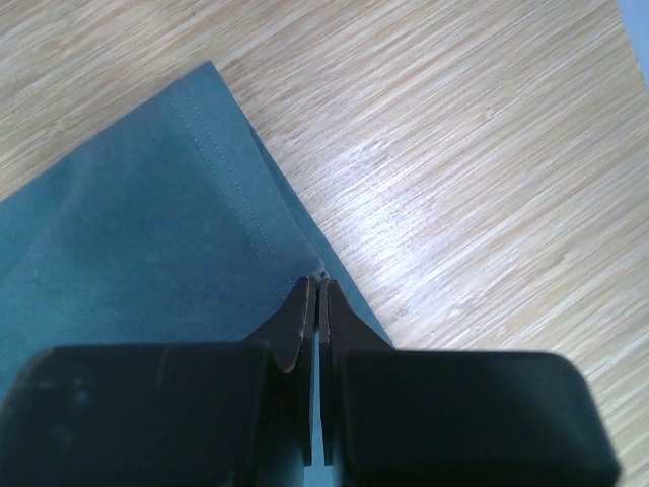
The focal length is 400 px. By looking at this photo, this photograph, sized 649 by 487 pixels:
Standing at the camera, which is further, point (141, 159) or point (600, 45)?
point (600, 45)

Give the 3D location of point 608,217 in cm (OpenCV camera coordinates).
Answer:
(15.7, -1.4, 21.8)

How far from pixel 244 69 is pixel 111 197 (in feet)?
0.257

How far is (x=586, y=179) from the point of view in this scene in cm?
21.1

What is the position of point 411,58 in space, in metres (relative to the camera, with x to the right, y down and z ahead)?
(0.039, -0.086, 0.183)

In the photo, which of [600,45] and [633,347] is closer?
[600,45]

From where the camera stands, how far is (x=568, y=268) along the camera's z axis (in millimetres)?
219

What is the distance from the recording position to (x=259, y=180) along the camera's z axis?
0.175 metres

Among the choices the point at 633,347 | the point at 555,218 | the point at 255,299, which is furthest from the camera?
the point at 633,347

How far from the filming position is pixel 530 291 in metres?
0.217

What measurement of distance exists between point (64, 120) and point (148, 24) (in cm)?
5.2

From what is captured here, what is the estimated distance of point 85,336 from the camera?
17.5cm

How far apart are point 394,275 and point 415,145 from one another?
0.064 meters

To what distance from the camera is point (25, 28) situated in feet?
0.505

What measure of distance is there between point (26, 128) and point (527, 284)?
0.815 ft

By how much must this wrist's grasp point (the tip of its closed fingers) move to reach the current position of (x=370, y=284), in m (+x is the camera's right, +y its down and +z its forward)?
(0.025, 0.003, 0.049)

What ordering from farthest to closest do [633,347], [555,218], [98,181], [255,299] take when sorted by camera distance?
[633,347], [555,218], [255,299], [98,181]

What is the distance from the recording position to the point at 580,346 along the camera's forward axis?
9.04 inches

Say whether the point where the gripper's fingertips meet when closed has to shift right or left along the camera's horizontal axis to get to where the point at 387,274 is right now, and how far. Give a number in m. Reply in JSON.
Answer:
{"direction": "right", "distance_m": 0.034}

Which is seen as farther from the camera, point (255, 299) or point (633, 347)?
point (633, 347)

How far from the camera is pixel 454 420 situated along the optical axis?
31 mm

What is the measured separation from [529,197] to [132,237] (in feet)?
0.639

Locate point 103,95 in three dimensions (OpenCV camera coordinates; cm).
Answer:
(-9.2, -6.1, 16.3)

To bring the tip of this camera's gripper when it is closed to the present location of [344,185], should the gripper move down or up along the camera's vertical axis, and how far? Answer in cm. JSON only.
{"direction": "up", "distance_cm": 4.5}

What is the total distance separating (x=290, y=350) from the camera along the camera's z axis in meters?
0.082

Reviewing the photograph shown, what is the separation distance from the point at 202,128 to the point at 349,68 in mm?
71

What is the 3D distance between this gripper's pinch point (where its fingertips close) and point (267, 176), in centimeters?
5.9
